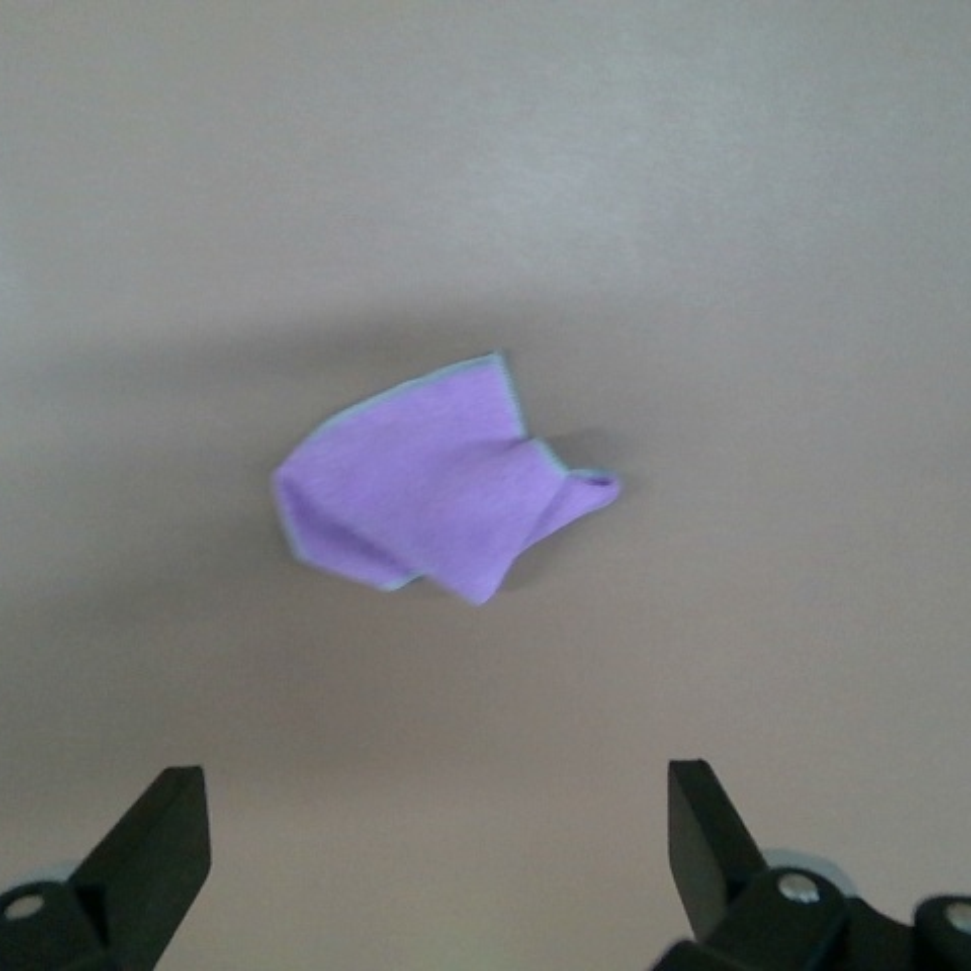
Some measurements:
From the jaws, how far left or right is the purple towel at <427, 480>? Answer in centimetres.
2.3 centimetres to the left
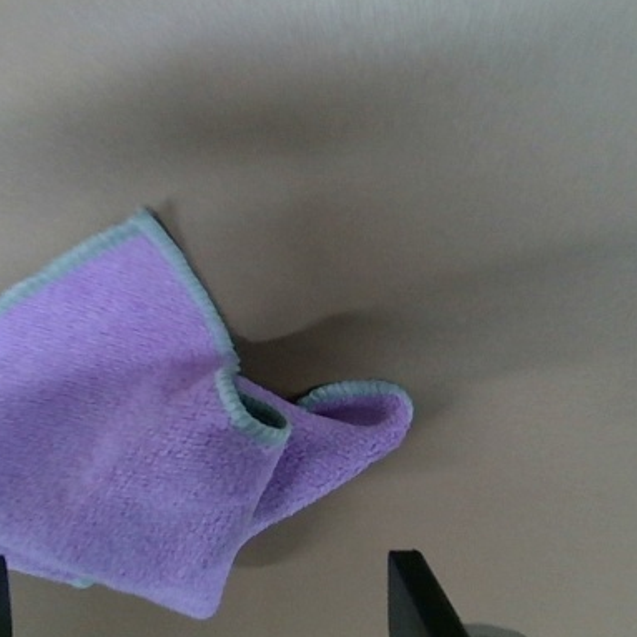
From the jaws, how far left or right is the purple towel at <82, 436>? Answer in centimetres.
4.5 centimetres to the left
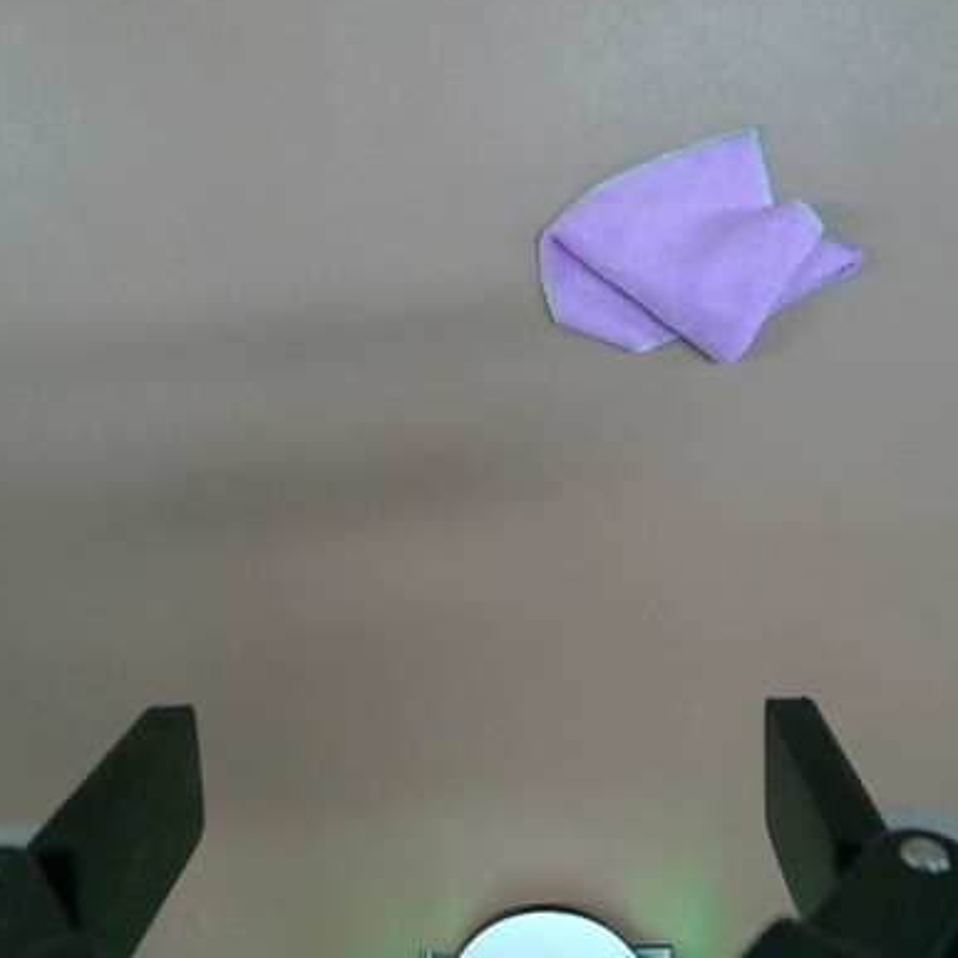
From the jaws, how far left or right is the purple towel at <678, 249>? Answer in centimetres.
9.3 centimetres to the right
